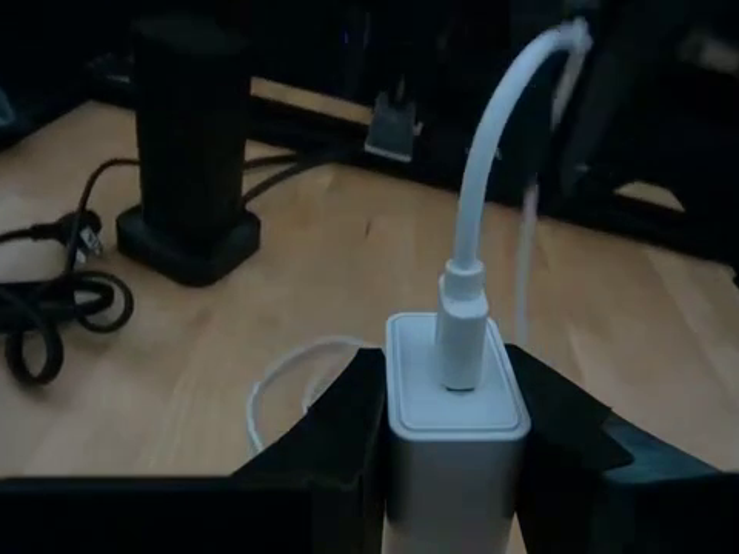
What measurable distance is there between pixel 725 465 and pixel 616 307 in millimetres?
150

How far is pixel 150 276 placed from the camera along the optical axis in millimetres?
334

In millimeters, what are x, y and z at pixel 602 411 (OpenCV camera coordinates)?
(35, 20, 72)

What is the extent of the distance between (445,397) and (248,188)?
39.1 cm

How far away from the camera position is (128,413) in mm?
257

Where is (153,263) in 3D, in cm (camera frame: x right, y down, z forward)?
(-14.1, -0.8, 33.2)

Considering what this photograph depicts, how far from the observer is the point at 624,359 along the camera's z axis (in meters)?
0.370

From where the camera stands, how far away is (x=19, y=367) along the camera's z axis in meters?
0.254

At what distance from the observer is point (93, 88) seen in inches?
19.93

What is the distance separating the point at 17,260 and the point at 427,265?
283mm

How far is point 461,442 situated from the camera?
77 millimetres

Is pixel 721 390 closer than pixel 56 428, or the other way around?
pixel 56 428

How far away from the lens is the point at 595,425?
0.220ft

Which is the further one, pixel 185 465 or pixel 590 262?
pixel 590 262

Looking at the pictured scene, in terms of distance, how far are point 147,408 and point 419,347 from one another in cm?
21.3

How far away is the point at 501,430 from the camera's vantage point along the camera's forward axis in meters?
0.078

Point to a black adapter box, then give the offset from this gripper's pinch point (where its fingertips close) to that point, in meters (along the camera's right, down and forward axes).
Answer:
(190, 154), offset (-0.118, -0.091, 0.183)

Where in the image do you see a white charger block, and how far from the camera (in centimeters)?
(453, 423), 7.9 centimeters

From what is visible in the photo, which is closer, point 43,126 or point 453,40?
point 453,40
